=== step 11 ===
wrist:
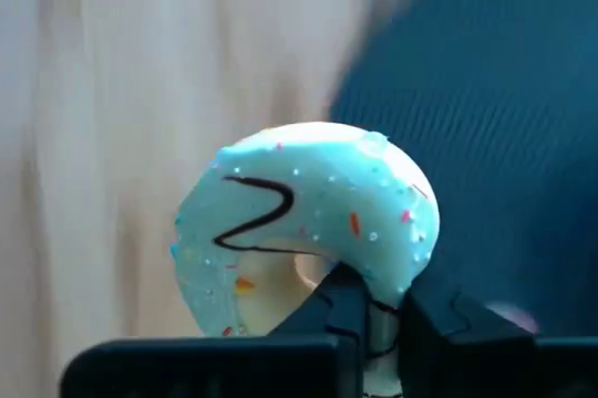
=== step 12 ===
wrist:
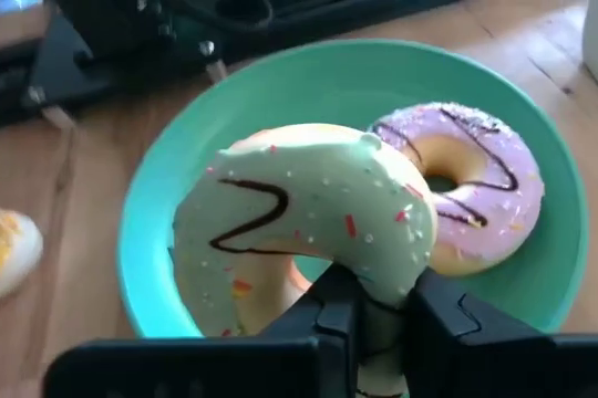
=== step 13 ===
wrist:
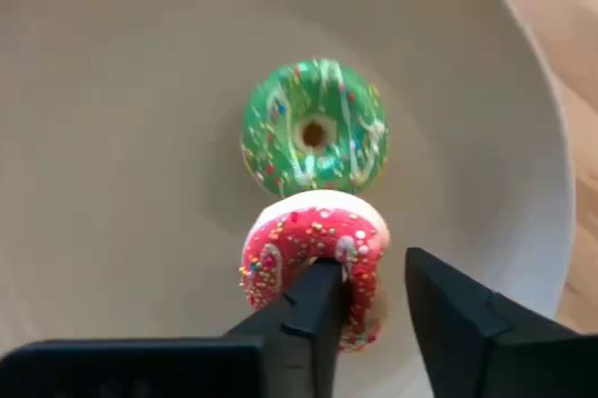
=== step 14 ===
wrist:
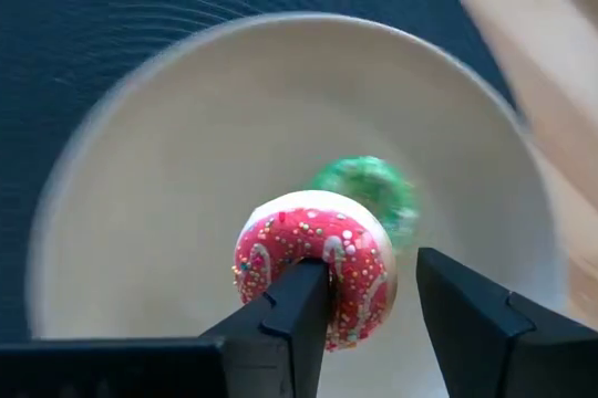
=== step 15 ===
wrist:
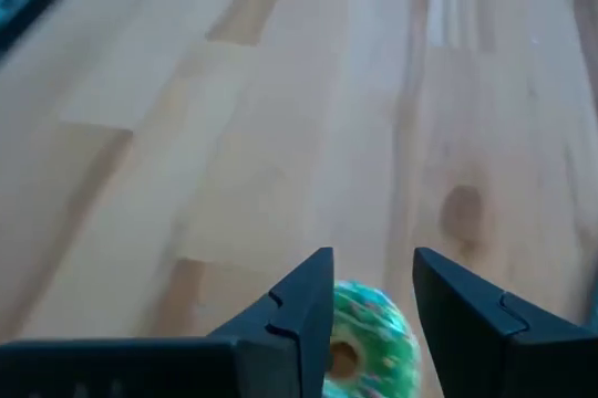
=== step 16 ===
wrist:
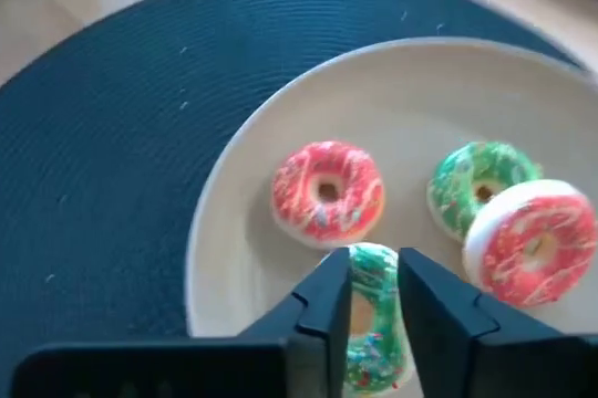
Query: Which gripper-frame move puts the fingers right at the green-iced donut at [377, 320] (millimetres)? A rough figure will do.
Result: In the tool frame, the green-iced donut at [377, 320] is offset from the fingertips by 0 mm left, 21 mm down and 2 mm back.
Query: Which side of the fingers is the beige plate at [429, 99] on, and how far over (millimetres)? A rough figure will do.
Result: With respect to the gripper tips, the lateral displacement of the beige plate at [429, 99] is 32 mm right.
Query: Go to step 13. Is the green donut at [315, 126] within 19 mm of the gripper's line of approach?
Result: No.
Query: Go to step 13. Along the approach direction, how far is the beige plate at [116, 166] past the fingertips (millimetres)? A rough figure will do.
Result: Counting only the direction the gripper points, the beige plate at [116, 166] is ahead of the jaw tips by 22 mm.
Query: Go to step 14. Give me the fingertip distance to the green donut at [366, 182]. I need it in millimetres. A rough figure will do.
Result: The distance from the fingertips to the green donut at [366, 182] is 47 mm.
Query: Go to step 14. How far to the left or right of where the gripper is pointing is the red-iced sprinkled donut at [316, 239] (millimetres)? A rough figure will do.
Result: Lining my fingers up with the red-iced sprinkled donut at [316, 239] takes a sideways move of 18 mm left.
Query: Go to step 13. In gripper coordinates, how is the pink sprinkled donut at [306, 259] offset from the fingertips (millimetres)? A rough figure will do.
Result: Along the gripper's own axes, the pink sprinkled donut at [306, 259] is offset from the fingertips by 21 mm left, 8 mm up and 13 mm back.
